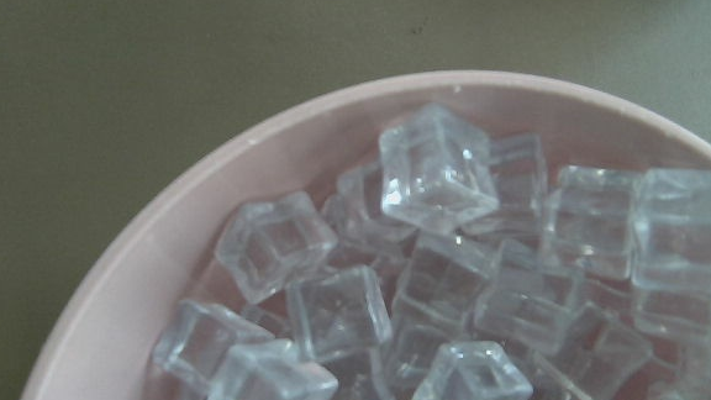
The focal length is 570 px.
Q1. Estimate the distance from the camera to the ice located at (442, 172).
A1. It's roughly 133 millimeters from the lens.

Q2. Estimate the distance from the camera to the pink bowl located at (111, 332).
A2. It's roughly 131 millimeters from the lens.

Q3. Does the ice located at (442, 172) measure less than 53 millimeters from side to side?
A3. Yes

